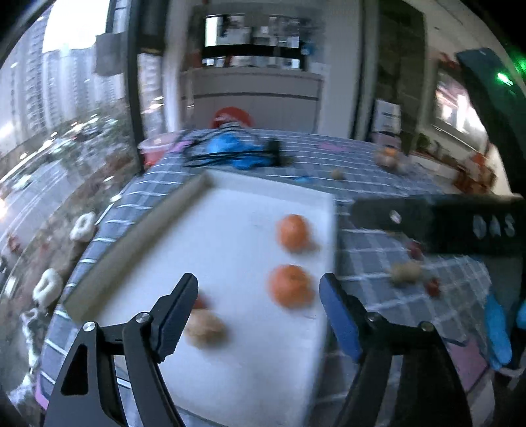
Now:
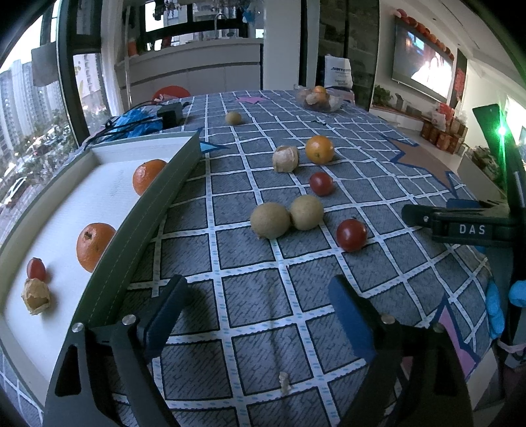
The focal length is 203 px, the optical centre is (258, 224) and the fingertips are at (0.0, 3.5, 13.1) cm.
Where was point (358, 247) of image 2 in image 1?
[437, 294]
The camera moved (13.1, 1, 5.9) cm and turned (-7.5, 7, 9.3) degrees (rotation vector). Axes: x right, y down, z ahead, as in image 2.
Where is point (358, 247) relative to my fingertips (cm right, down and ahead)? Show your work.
Match in image 1: (437, 294)
Lens distortion: too large to triangulate
Estimated depth ~ 12.8 cm
Right of the camera ~ 7.0 cm
Down from the camera ~ 1.6 cm
Offset = (right, down, depth) - fingertips = (7.0, 1.6, 12.8) - (0.0, 3.5, 13.1) = (7.0, -1.9, -0.3) cm
Between the fingers? no
